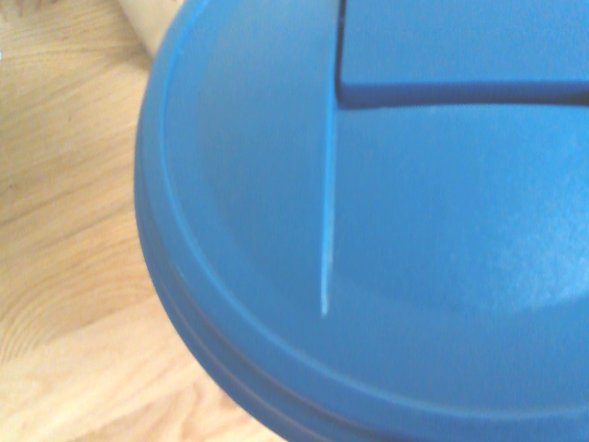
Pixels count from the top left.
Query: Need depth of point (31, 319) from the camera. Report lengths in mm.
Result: 349 mm.
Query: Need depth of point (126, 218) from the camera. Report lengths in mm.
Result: 373 mm.
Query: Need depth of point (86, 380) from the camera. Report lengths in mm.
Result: 338 mm.
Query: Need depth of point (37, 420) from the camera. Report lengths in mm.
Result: 330 mm.
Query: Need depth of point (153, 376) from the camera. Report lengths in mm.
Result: 337 mm.
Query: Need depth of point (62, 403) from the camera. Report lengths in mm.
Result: 334 mm.
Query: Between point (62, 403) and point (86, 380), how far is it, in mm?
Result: 17 mm.
